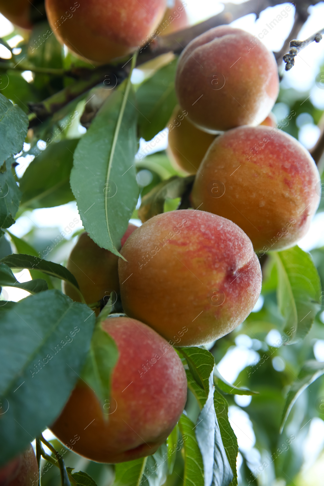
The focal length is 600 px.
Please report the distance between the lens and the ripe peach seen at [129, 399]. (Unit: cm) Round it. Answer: 26
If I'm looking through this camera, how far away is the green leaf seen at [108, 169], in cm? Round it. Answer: 34
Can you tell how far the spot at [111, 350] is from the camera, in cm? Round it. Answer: 26
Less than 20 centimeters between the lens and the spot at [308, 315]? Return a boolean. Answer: False
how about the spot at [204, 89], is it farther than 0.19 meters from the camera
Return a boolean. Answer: True
